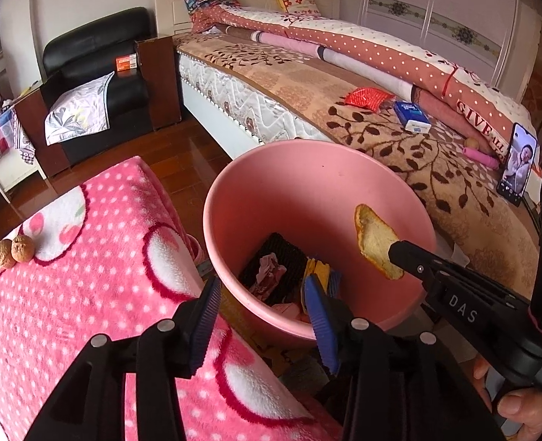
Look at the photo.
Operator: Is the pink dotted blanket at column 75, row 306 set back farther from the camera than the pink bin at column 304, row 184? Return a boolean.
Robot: false
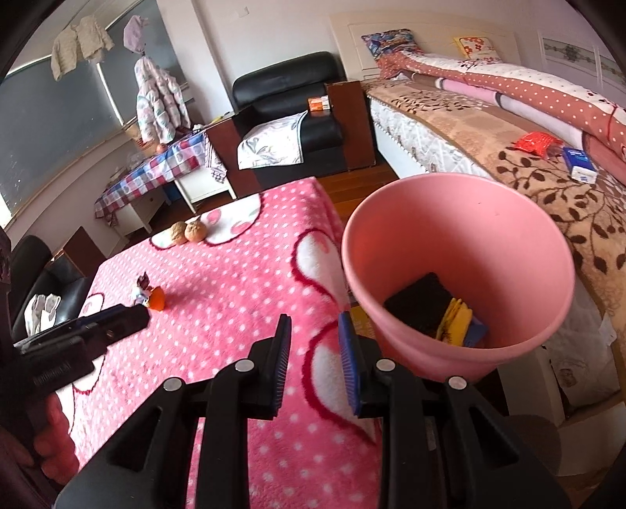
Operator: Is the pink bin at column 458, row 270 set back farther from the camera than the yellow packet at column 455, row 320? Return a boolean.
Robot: true
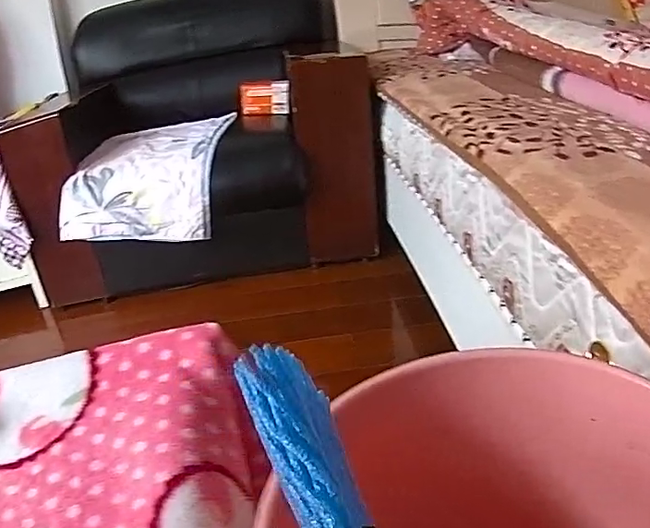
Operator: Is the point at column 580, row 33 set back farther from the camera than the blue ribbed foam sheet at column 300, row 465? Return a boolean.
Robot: true
